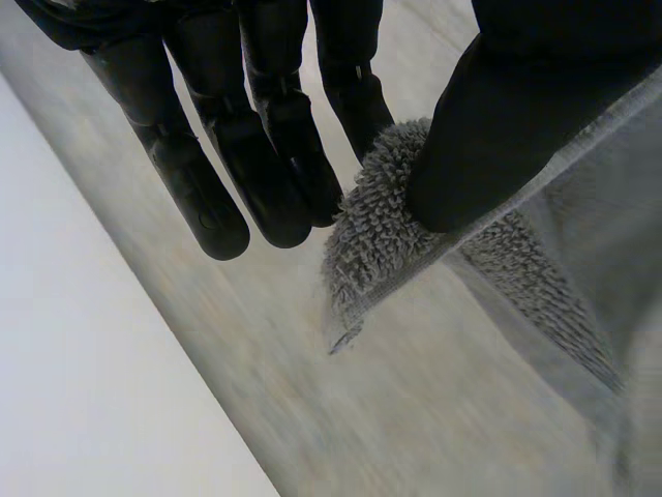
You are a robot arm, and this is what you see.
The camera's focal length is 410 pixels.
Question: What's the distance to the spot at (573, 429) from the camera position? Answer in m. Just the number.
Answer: 0.453

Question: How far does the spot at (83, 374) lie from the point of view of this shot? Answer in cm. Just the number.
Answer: 52.0

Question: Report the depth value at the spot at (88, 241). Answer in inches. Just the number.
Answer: 24.1

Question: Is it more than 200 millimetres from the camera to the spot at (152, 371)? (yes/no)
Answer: yes

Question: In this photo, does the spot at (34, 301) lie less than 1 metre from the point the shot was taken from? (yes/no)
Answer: yes

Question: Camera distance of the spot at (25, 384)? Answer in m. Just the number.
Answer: 0.491

